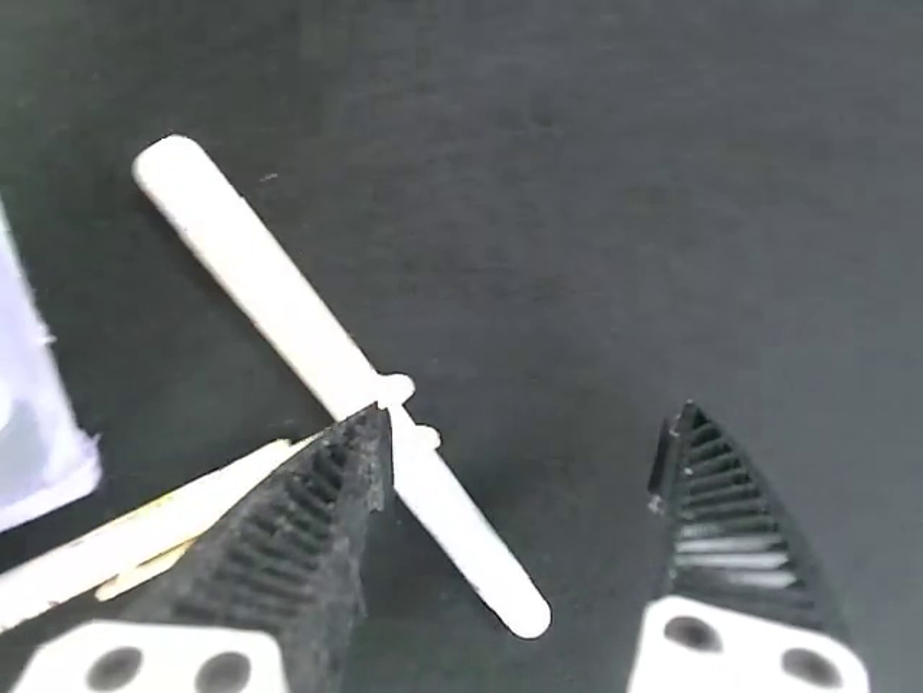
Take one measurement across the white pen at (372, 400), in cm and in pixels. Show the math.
Real size ≈ 15.9 cm
Endpoints: (157, 143), (550, 613)
Apparent size = √((550 - 157)² + (613 - 143)²) = 613 px
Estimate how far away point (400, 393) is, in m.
0.164
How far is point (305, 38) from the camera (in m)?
0.143
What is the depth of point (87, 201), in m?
0.136
